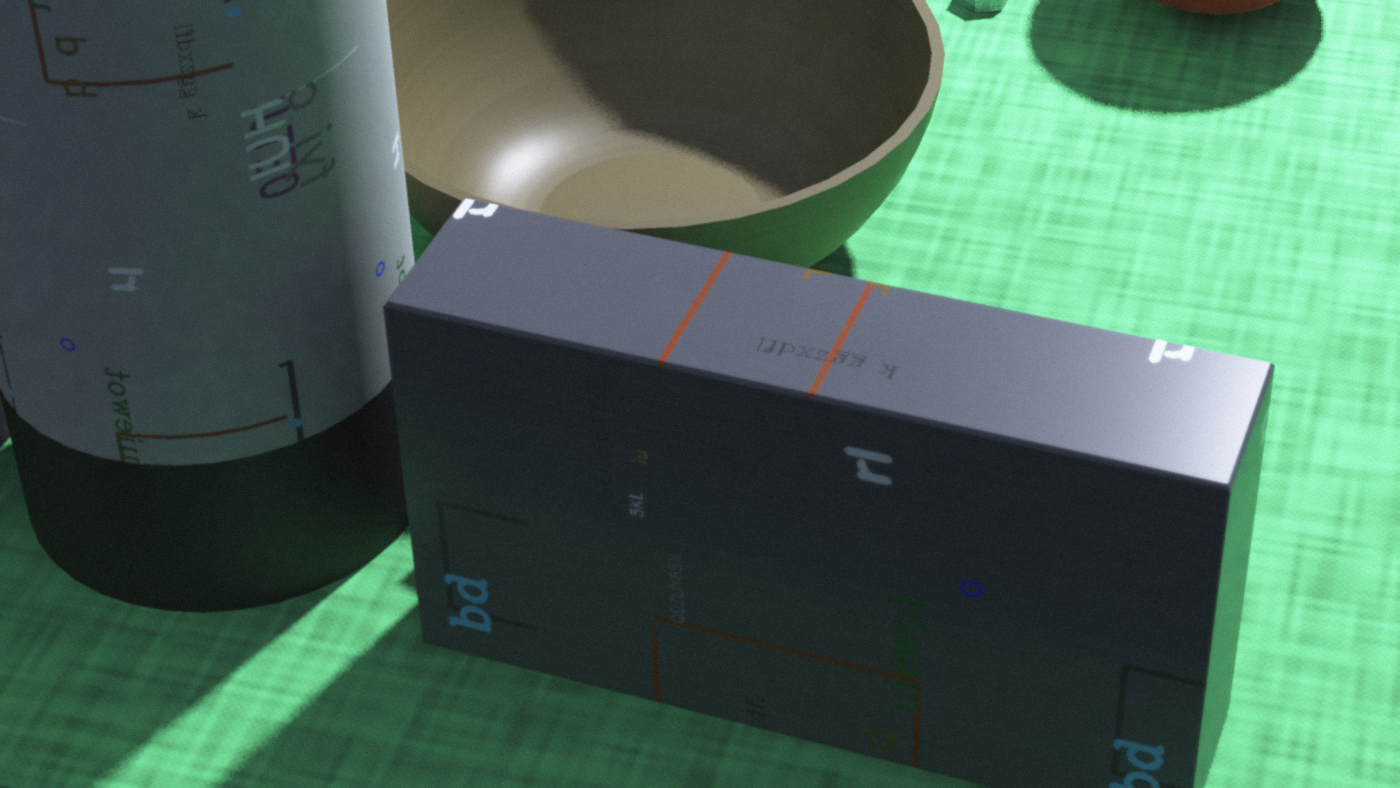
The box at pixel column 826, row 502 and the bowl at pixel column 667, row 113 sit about twenty-two centimetres from each other.
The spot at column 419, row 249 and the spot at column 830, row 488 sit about twenty centimetres from each other.
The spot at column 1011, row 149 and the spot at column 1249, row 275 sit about seven centimetres from each other.
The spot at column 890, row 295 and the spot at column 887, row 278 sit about fifteen centimetres from each other.
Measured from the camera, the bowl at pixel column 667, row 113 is seventy-one centimetres away.
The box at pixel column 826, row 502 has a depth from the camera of fifty-one centimetres.
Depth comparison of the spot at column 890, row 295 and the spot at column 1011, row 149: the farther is the spot at column 1011, row 149.
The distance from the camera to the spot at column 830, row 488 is fifty-one centimetres.
